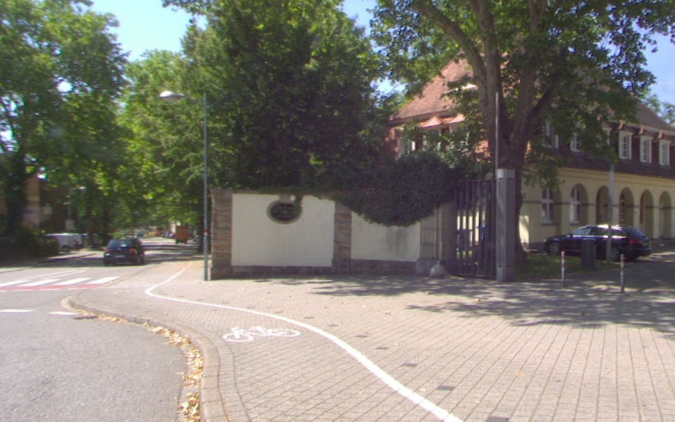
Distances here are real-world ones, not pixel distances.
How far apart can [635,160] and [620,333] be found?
95.0 ft

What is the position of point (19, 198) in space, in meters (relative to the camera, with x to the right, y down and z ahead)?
(-21.23, -0.78, 44.61)

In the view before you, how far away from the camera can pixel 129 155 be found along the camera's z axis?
1826 inches

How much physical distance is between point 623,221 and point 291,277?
26109 mm

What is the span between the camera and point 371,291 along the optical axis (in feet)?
47.7

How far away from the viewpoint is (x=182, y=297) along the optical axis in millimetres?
14137

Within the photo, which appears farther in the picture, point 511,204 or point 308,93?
point 308,93

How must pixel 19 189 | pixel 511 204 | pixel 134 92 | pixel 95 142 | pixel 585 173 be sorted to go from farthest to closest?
pixel 134 92 > pixel 19 189 > pixel 95 142 > pixel 585 173 > pixel 511 204

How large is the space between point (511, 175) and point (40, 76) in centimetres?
3290

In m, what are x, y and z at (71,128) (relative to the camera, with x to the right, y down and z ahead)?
(-16.40, -4.97, 40.74)

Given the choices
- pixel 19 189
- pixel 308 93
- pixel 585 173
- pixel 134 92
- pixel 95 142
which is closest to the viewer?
pixel 308 93

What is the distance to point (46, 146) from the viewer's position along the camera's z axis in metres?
42.6

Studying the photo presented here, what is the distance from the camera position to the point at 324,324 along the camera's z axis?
31.6 feet

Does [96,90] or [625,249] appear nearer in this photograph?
[625,249]

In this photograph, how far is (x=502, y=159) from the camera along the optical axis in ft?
64.0

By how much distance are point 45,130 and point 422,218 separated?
108ft

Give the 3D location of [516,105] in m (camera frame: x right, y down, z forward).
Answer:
(6.00, -3.41, 19.50)

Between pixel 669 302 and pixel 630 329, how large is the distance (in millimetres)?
3866

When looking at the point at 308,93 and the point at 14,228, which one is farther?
the point at 14,228

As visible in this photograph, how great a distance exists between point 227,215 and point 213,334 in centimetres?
1136

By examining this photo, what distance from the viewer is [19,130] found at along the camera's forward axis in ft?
130

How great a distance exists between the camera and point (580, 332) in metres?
8.20

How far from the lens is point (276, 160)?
21798 millimetres
